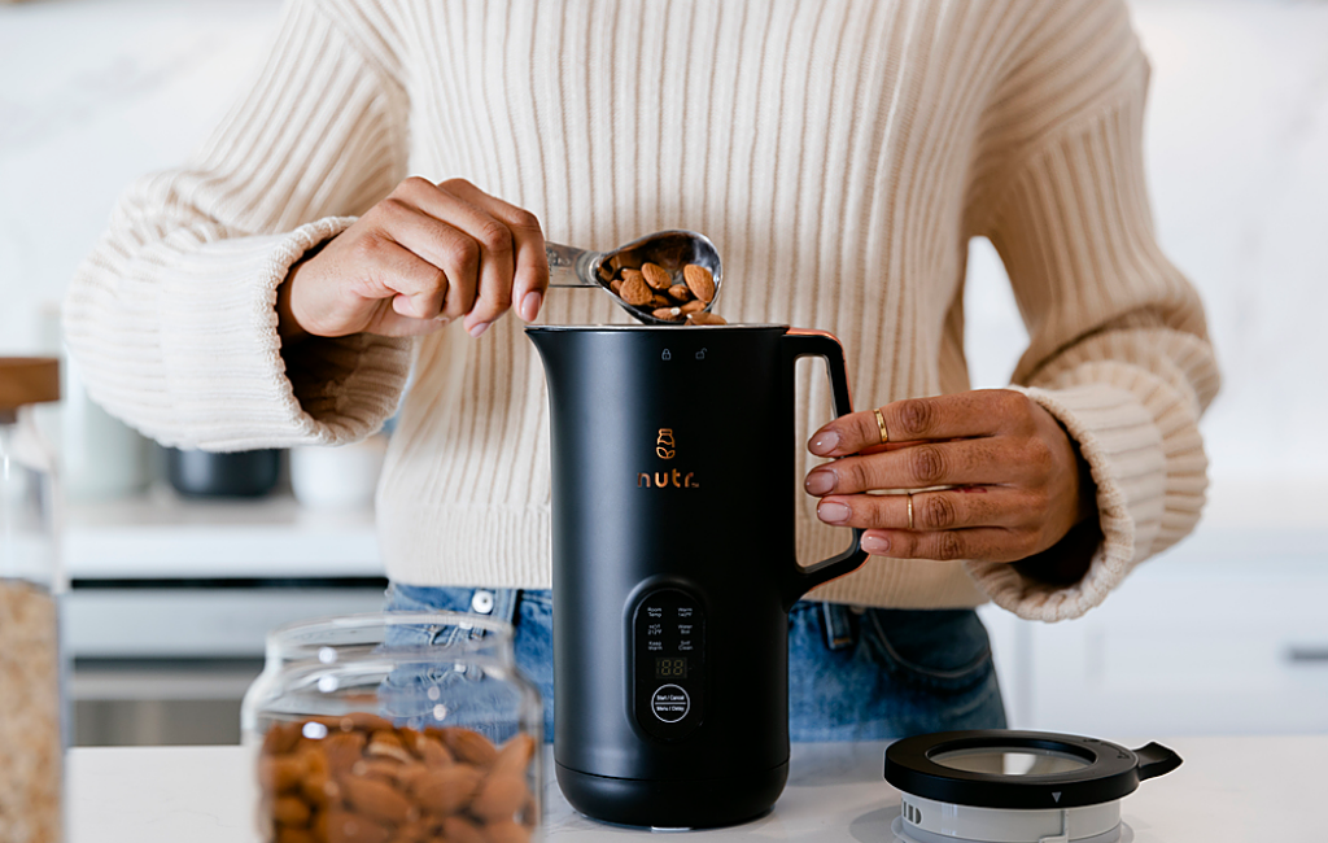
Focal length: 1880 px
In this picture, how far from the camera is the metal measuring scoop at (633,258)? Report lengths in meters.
1.026 meters

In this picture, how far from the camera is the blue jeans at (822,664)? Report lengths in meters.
1.099 meters

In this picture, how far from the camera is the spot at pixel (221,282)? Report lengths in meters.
1.041 meters

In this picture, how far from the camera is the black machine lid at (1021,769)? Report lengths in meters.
0.897 meters

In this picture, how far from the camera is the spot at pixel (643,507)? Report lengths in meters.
0.859 meters

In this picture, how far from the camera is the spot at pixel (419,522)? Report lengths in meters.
1.141 meters

